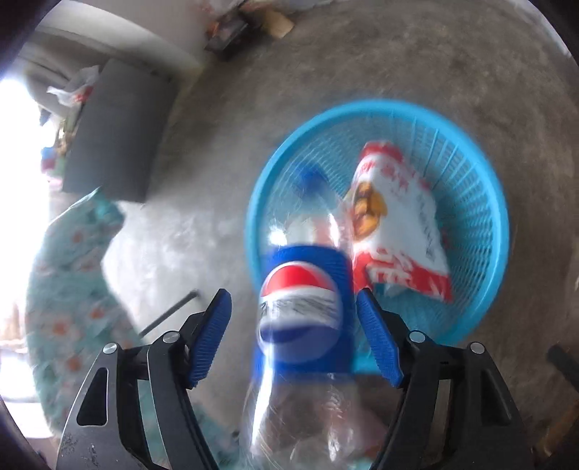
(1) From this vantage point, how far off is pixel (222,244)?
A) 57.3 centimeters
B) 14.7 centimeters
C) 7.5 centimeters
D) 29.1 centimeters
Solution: A) 57.3 centimeters
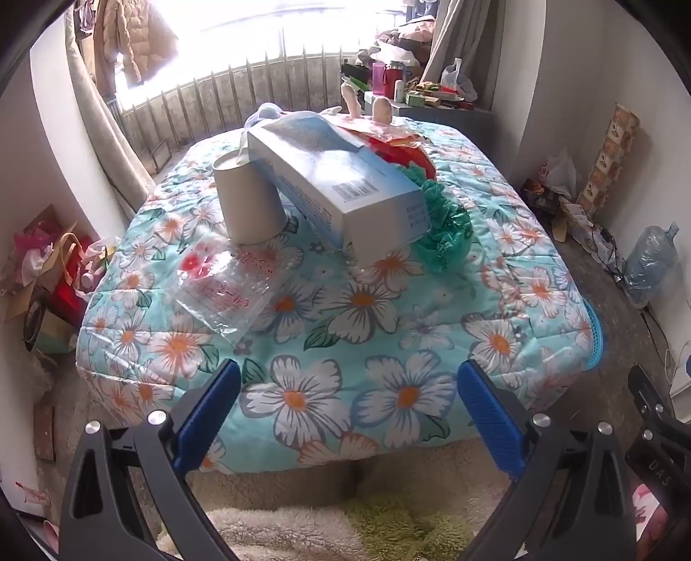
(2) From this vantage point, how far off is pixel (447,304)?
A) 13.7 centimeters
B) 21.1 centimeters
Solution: B) 21.1 centimeters
